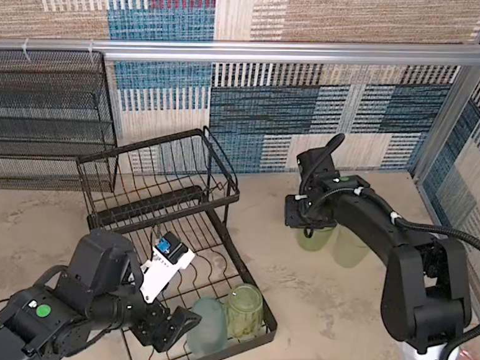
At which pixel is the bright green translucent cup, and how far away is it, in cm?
(244, 301), 89.1 cm
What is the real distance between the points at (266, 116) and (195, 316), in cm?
64.6
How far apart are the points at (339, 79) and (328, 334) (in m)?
0.566
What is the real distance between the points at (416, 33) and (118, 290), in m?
0.848
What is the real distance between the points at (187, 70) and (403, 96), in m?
0.512
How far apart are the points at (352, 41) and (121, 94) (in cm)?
51.2
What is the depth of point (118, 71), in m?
1.037
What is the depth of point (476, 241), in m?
0.542
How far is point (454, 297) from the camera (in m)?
0.600
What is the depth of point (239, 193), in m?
0.867
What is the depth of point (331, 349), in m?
0.941
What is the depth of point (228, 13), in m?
0.935
